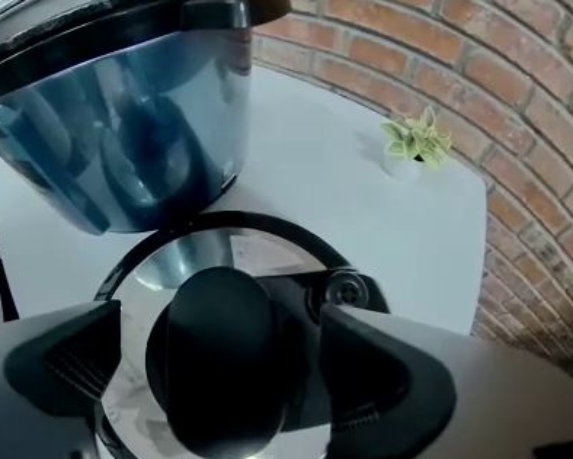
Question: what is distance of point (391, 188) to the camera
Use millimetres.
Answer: 292 mm.

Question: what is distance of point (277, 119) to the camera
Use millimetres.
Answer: 322 mm.

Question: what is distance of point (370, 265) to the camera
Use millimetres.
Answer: 232 mm.

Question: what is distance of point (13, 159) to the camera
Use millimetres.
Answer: 67 mm.

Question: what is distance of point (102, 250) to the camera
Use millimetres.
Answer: 185 mm.

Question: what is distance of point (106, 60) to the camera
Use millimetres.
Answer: 60 mm.

